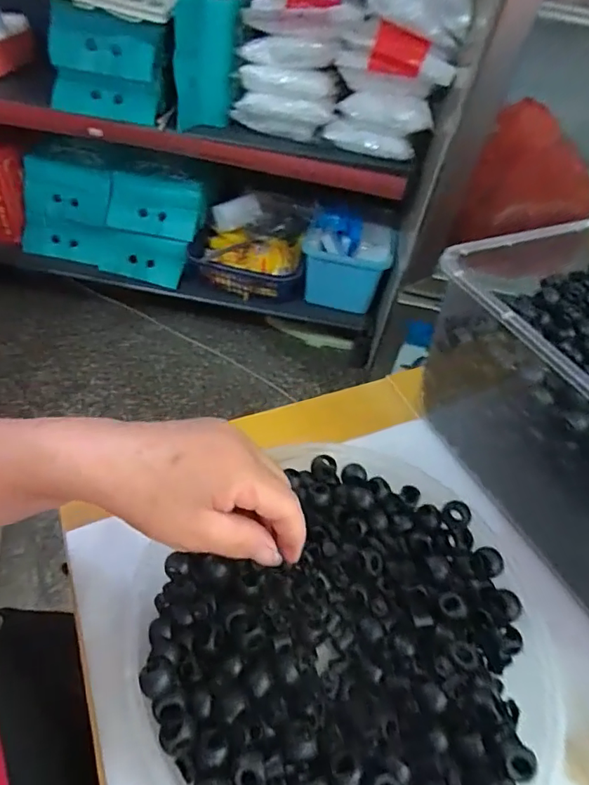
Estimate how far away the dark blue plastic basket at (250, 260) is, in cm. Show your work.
Edge pixels: (197, 260), (302, 276)
Real span ≈ 24.6 cm
Apparent span = √((302 − 197)² + (276 − 260)²) = 106 px
Focal length ≈ 510 px
Distance = focal length × real span ÷ apparent span = 510 × 24.6 ÷ 106 = 118.4 cm
